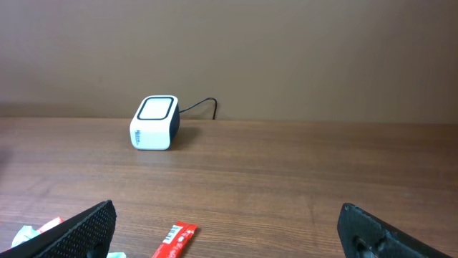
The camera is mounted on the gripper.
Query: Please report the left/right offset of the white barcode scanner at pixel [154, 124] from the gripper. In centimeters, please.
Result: About 15.5 centimeters to the left, I think.
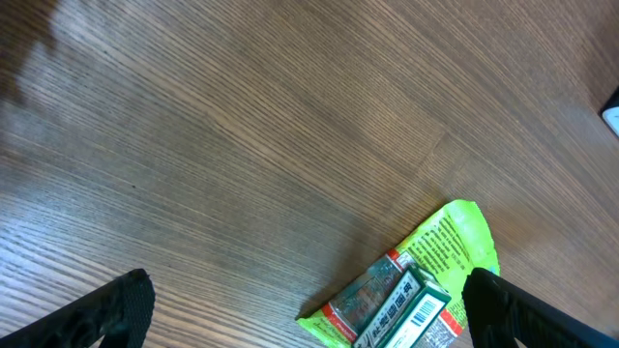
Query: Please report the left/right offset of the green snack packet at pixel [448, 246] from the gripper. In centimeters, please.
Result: About 12.2 centimeters to the right, I think.
